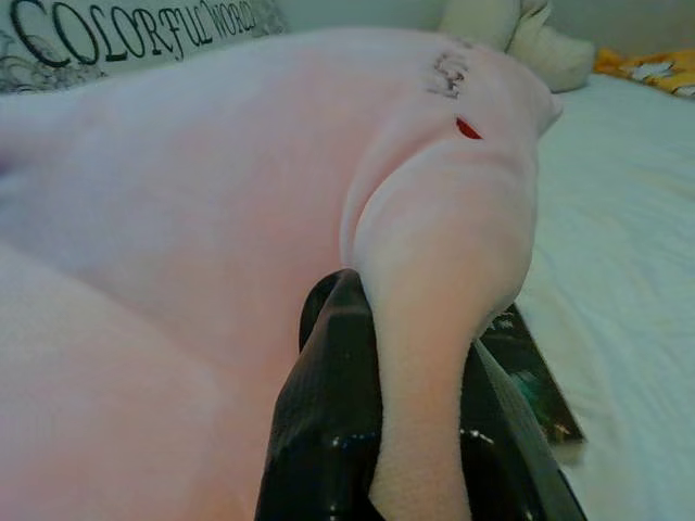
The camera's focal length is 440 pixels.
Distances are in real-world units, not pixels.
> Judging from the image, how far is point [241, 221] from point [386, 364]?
That's roughly 7.3 cm.
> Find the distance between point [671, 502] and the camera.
Its depth is about 26.7 cm.
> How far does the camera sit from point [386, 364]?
Close to 6.1 cm.
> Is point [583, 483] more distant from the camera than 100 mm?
yes
